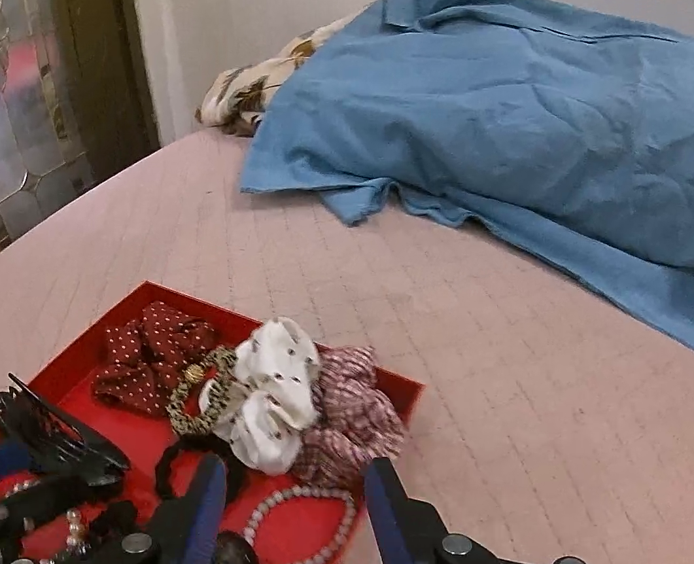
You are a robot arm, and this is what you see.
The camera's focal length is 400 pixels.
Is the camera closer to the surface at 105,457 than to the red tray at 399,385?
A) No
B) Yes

B

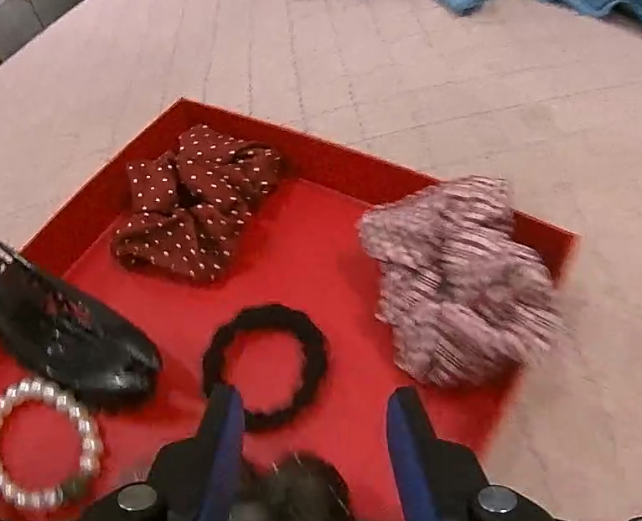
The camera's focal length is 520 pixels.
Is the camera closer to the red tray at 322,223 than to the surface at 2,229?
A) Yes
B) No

A

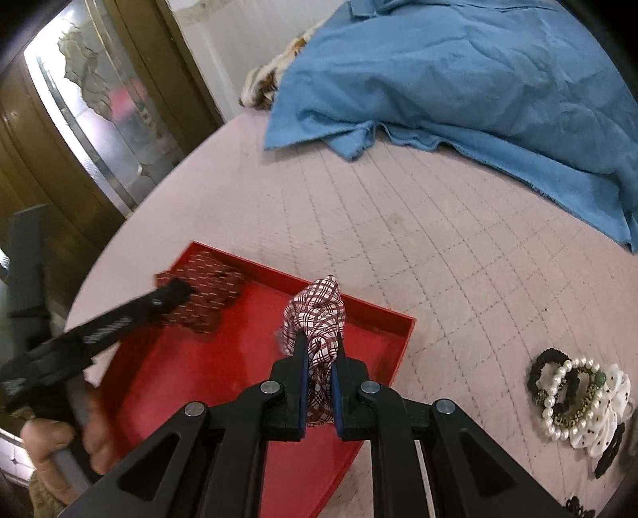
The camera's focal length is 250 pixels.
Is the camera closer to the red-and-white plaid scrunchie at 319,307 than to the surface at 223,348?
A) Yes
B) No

A

